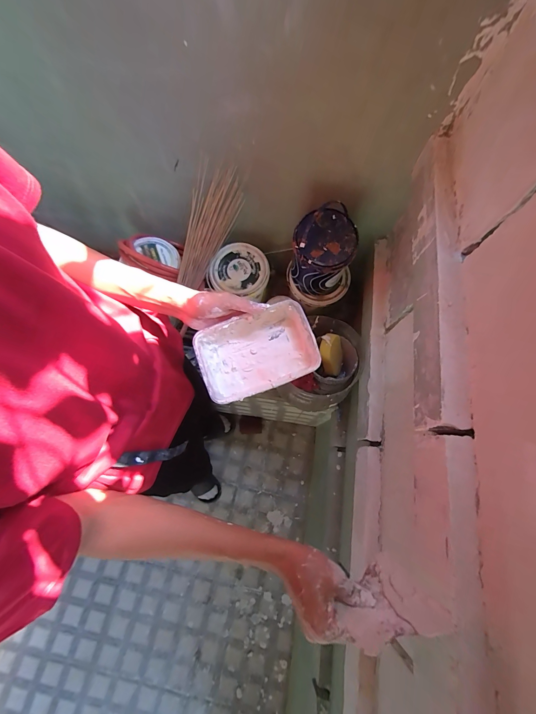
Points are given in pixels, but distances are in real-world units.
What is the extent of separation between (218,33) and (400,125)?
355mm

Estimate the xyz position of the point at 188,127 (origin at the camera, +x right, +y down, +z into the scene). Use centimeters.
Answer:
(-17.0, -49.3, 63.7)

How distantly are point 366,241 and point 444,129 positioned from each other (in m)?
0.303

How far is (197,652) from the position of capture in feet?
3.489

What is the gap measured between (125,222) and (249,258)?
1.340ft

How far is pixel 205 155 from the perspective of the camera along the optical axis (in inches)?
26.88

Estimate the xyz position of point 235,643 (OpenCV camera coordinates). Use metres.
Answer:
(-0.129, 1.157, 1.077)

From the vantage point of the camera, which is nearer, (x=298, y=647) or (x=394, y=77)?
(x=394, y=77)

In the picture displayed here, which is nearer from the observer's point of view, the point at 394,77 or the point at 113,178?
the point at 394,77

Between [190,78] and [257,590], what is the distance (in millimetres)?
1634

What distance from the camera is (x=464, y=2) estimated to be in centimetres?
40.9

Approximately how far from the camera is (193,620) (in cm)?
110.8

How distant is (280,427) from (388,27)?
1275 mm

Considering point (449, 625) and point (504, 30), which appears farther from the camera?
point (504, 30)

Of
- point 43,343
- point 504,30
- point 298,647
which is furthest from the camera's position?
point 298,647

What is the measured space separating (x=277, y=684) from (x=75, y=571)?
922 mm

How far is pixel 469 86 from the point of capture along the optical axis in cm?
48.9

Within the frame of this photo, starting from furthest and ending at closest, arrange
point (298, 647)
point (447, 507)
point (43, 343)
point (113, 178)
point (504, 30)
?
point (298, 647), point (113, 178), point (504, 30), point (447, 507), point (43, 343)

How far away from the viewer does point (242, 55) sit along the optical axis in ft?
1.697

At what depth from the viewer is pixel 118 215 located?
88.4 centimetres

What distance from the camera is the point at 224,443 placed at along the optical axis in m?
1.362

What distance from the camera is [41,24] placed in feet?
1.704

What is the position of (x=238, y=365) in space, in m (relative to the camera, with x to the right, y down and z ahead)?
(-0.045, 0.015, 0.441)
